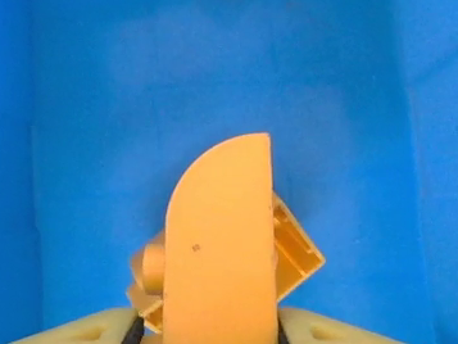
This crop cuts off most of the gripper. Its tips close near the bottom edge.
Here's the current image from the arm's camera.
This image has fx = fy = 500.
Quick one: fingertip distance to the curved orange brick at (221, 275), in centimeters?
1.6 cm
